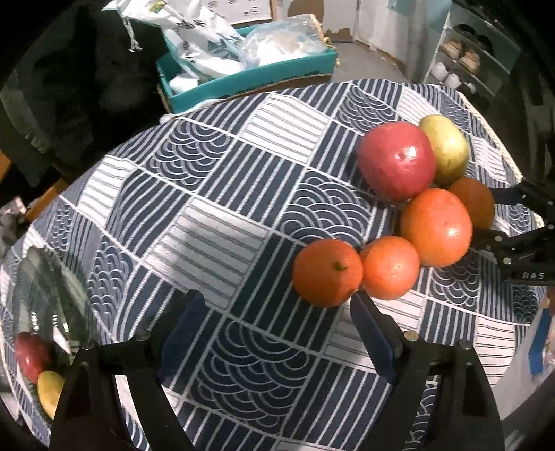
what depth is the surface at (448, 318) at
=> 5.2 in
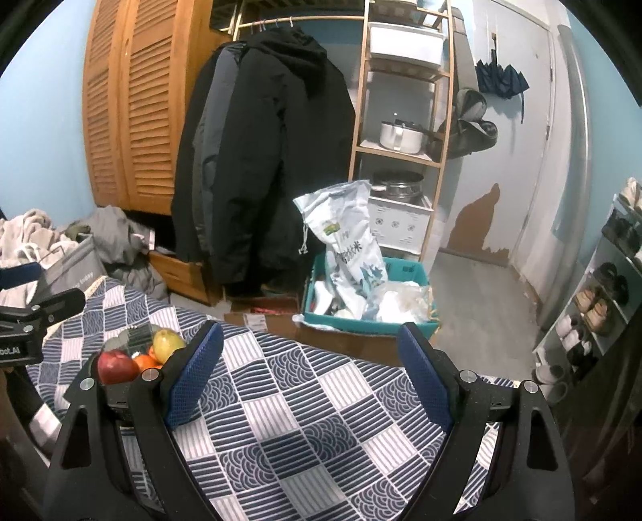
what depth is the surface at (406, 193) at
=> 31.6 in
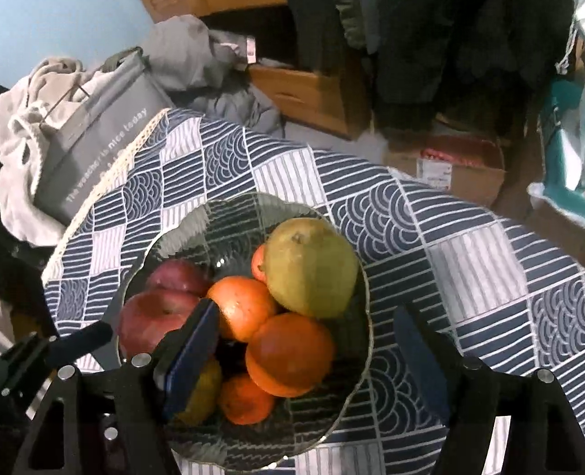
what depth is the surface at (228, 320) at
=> 8.0 in
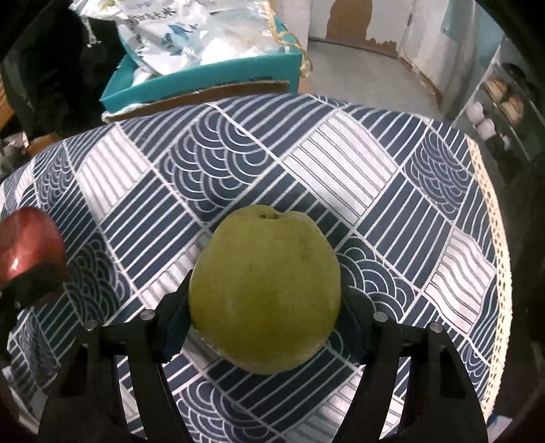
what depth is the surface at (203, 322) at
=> 3.3 in
